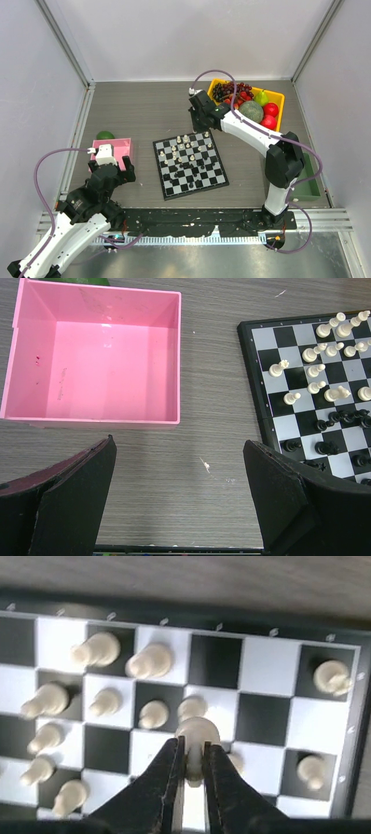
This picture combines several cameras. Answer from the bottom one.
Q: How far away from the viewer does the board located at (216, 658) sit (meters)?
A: 0.245 meters
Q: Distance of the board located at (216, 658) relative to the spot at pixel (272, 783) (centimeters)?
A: 8.4 centimeters
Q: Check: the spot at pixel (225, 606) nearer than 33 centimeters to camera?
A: yes
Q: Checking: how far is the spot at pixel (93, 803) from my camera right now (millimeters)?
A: 278 millimeters
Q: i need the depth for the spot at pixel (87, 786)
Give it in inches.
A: 10.9 inches
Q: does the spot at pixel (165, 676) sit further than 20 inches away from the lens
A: no
